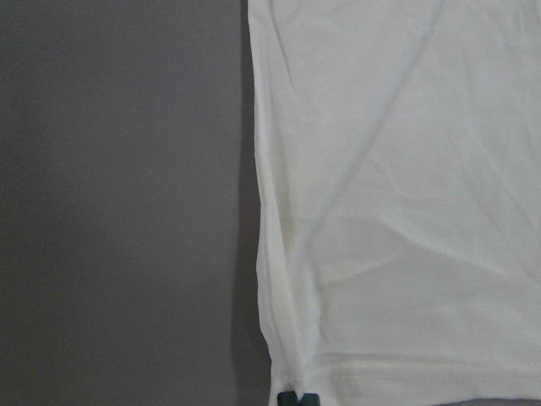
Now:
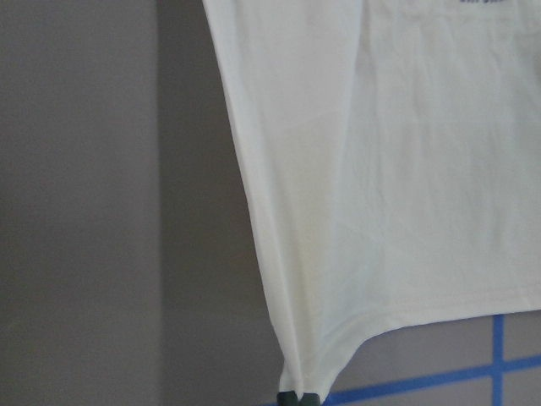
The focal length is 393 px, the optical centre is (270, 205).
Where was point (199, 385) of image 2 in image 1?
out of view
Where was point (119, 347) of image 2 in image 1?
out of view
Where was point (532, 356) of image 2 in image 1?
out of view
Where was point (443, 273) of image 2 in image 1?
out of view
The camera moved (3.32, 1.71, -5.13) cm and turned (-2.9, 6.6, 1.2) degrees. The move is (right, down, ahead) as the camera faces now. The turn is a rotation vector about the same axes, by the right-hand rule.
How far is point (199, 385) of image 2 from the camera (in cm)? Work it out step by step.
Same point in image 1: out of view, so can't triangulate
Depth by eye: about 24.2 cm
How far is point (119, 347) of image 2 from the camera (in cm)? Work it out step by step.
Same point in image 1: out of view, so can't triangulate
Depth by eye: about 23.0 cm
